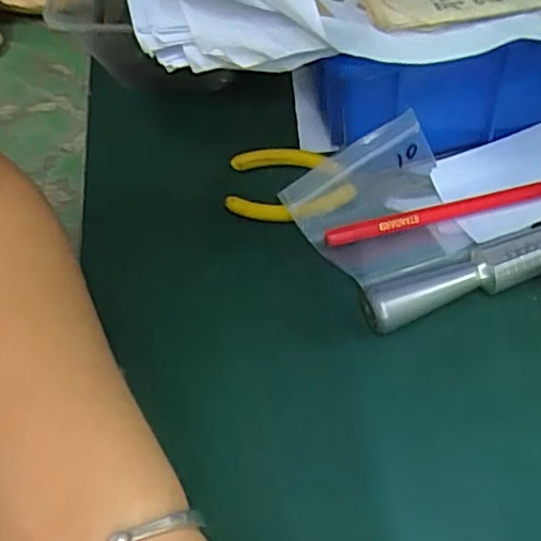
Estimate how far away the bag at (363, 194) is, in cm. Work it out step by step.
Edges: (301, 233), (433, 155)
True span ~ 7.7 cm
Span in pixels = sqrt((433 - 301)**2 + (233 - 155)**2) = 153 px
Focal length ~ 620 px
Depth = focal length * true span / span in pixels = 620 * 7.7 / 153 = 31.2 cm
